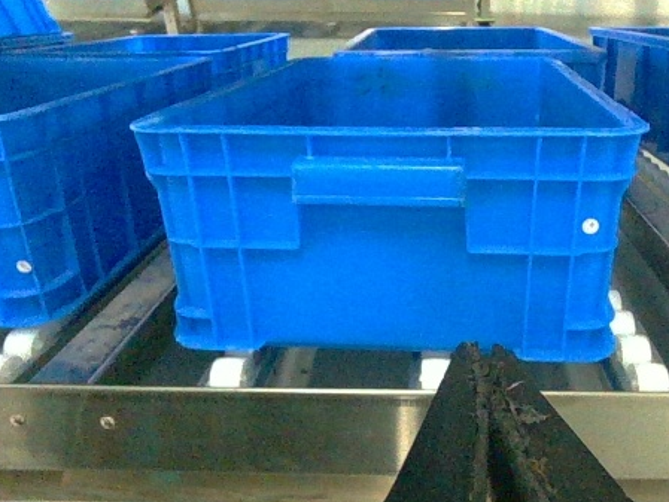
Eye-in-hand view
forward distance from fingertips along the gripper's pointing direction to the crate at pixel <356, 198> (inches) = 9.4
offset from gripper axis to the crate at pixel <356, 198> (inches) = left by 1.9 and down by 3.6
